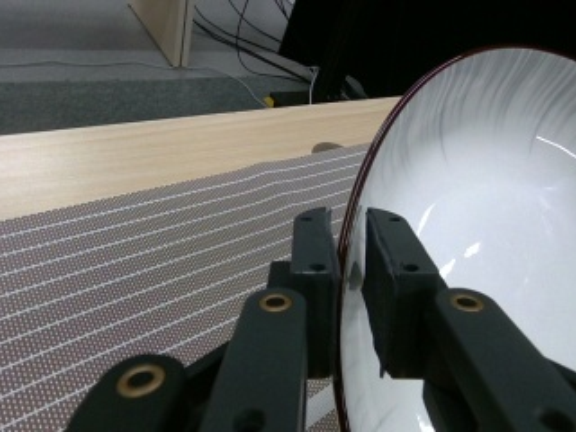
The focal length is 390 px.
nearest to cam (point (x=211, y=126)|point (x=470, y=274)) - Point (x=470, y=274).
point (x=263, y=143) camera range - 14.2 inches.
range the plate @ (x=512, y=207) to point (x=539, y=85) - 2.1 inches.
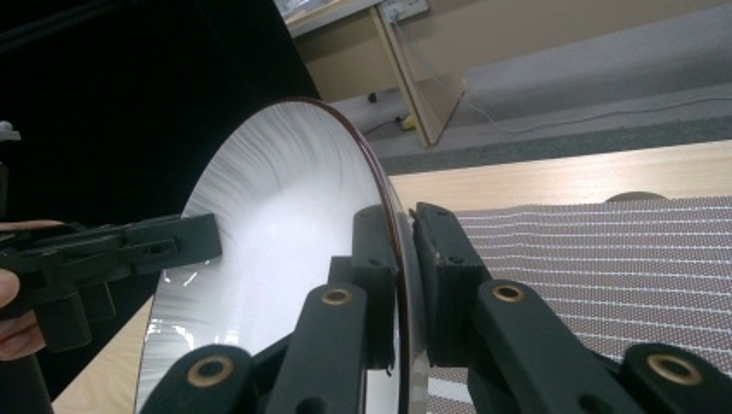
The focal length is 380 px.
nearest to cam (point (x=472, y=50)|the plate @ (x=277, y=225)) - The plate @ (x=277, y=225).
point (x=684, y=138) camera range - 48.4 inches.
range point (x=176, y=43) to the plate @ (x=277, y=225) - 55.0 inches.
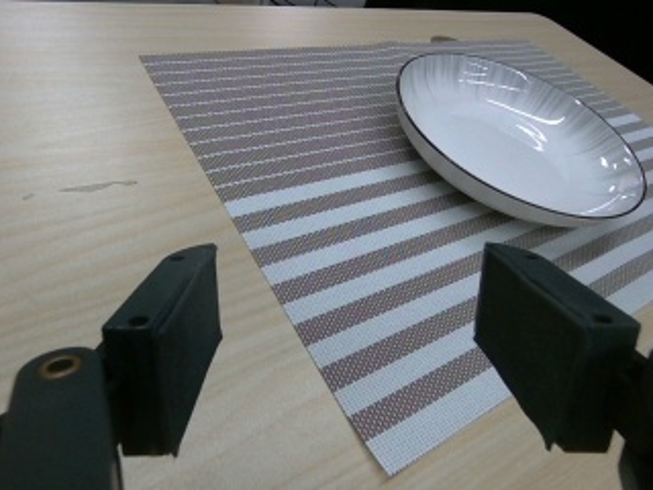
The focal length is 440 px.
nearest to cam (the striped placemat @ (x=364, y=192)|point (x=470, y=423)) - Point (x=470, y=423).
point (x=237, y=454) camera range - 6.2 inches.
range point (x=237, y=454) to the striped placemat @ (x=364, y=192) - 6.4 inches.
